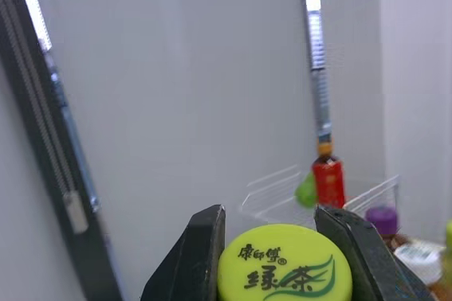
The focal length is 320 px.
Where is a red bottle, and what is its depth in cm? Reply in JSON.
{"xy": [328, 167], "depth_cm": 52.7}
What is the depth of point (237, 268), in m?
0.071
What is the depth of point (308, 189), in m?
0.616
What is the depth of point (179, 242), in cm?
7.7
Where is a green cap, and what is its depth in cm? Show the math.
Position in the image: (285, 278)
Edge pixels: (219, 299), (350, 299)
Apparent span = 350 − 219 = 131 px
Actual span ≈ 2.7 cm
Distance = focal length × actual span / apparent span = 320 × 2.7 / 131 = 6.6 cm
